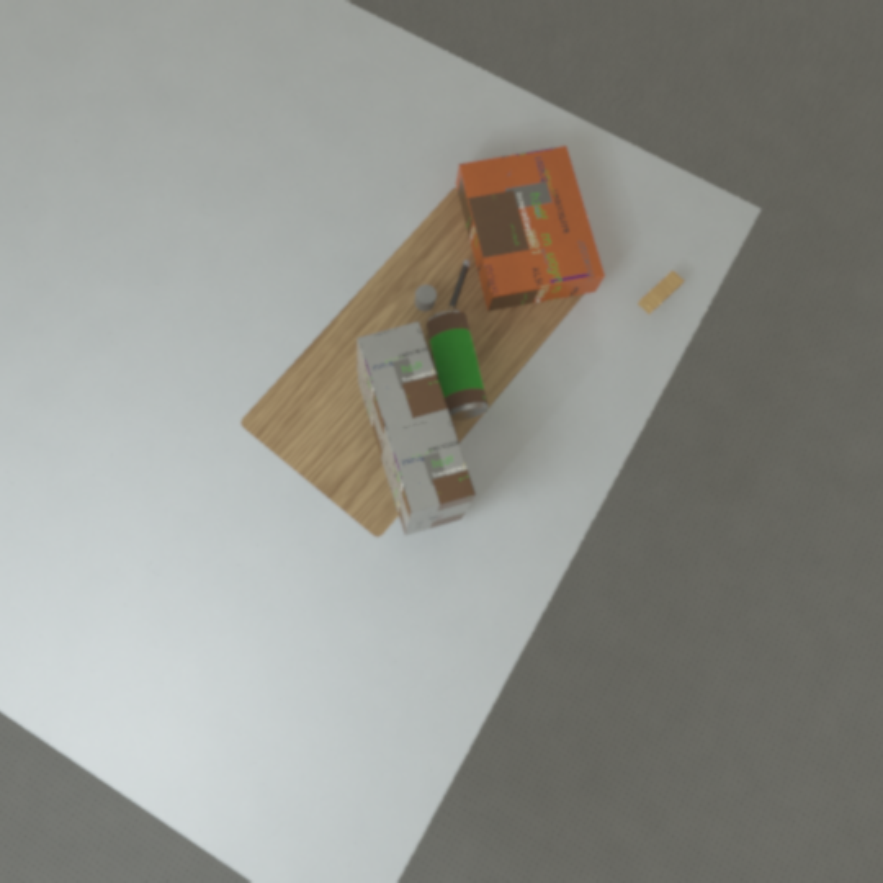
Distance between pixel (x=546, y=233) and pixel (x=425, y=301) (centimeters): 18.2
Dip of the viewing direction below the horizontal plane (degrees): 73
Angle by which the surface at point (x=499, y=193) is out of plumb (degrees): 90
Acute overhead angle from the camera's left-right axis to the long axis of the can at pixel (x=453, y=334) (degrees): 78
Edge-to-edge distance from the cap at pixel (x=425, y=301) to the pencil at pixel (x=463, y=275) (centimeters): 1.9
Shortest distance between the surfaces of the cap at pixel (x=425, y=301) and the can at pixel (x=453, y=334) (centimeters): 2.4
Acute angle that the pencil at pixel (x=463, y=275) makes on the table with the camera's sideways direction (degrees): 73
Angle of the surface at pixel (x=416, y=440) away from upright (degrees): 90
